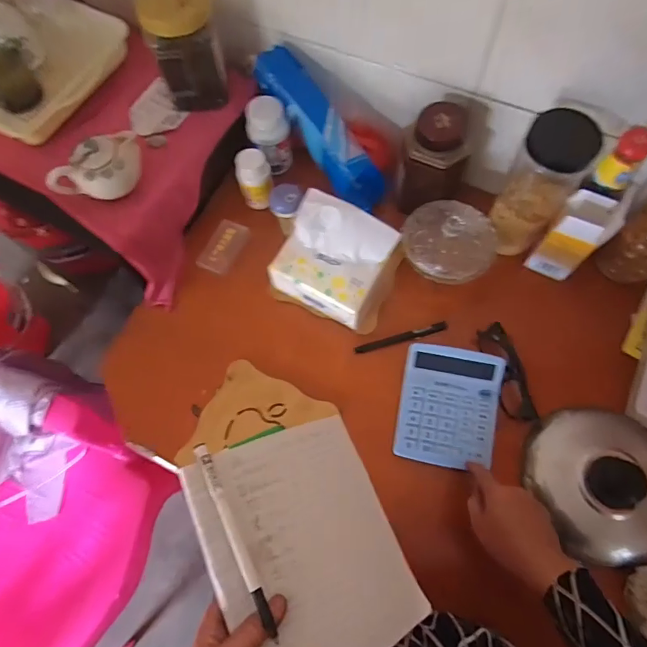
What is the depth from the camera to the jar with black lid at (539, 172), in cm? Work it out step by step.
Opposite edges: (580, 111), (502, 254)
Physical size across the line of sight ~ 21.2 cm
Apparent size = sqrt((580 - 502)**2 + (254 - 111)**2) = 163 px
Focal length ~ 450 px
Depth = focal length * physical size / apparent size = 450 * 21.2 / 163 = 58.5 cm
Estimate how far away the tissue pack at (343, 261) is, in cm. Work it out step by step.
Opposite edges: (285, 240), (388, 292)
Physical size across the line of sight ~ 15.2 cm
Apparent size = sqrt((388 - 285)**2 + (292 - 240)**2) = 115 px
Depth = focal length * physical size / apparent size = 450 * 15.2 / 115 = 59.5 cm
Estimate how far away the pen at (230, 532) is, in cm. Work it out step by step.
Opposite edges: (199, 445), (276, 642)
Physical size across the line of sight ~ 17.1 cm
Apparent size = sqrt((276 - 199)**2 + (642 - 445)**2) = 212 px
Depth = focal length * physical size / apparent size = 450 * 17.1 / 212 = 36.3 cm
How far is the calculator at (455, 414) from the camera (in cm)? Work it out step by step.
Opposite edges: (459, 348), (440, 467)
Physical size across the line of sight ~ 15.4 cm
Apparent size = sqrt((459 - 440)**2 + (467 - 348)**2) = 121 px
Depth = focal length * physical size / apparent size = 450 * 15.4 / 121 = 57.3 cm
